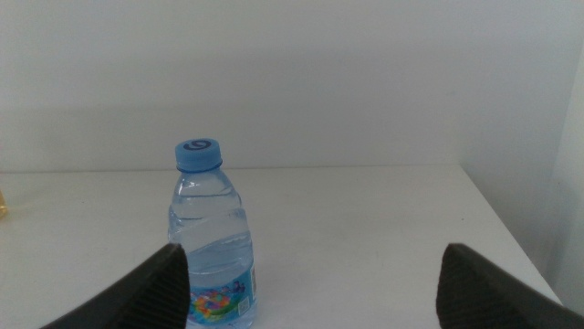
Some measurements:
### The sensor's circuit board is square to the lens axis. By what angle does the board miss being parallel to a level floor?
67 degrees.

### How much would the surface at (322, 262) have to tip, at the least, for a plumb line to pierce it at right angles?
0 degrees.

